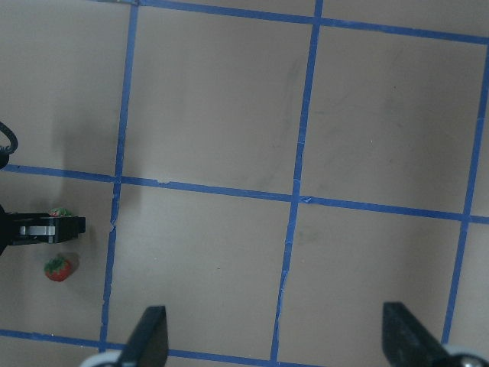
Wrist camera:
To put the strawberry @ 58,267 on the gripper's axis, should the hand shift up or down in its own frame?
It's down.
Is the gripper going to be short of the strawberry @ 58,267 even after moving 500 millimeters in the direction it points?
No.
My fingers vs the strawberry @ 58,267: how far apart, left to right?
Close to 263 millimeters to the left.
